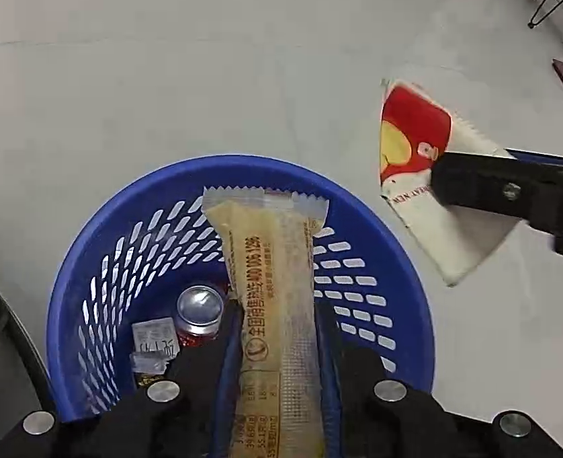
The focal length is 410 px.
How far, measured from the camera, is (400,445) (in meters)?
0.06

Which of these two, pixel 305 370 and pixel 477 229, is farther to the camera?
pixel 477 229

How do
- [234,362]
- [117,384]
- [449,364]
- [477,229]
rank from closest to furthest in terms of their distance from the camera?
[234,362] → [477,229] → [117,384] → [449,364]

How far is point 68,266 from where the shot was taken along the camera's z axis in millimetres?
214

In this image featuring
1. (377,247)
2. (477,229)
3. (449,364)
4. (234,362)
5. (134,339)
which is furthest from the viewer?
(449,364)

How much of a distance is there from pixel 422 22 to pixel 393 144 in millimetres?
947

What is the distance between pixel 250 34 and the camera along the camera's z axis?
706 millimetres

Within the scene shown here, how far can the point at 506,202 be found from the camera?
106 mm

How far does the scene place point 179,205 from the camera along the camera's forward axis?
0.962 feet

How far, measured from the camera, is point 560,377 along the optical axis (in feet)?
1.90

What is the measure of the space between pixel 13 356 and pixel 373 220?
401 mm

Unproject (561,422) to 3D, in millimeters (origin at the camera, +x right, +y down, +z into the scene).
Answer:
(489, 343, 541)

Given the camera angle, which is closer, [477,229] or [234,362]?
[234,362]

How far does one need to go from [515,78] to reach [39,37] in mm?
1124

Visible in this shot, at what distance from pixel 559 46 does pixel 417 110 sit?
156.4cm

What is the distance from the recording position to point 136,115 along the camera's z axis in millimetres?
567

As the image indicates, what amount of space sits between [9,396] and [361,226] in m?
0.41

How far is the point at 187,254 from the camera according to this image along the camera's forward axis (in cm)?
38.1

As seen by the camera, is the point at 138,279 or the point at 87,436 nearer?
the point at 87,436

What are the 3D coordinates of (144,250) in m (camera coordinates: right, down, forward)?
(-0.108, 0.017, 0.315)

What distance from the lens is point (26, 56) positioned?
0.56m

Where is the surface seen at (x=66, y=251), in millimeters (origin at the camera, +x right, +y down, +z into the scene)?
(-263, 29, 456)

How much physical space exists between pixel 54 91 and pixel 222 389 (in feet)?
2.06
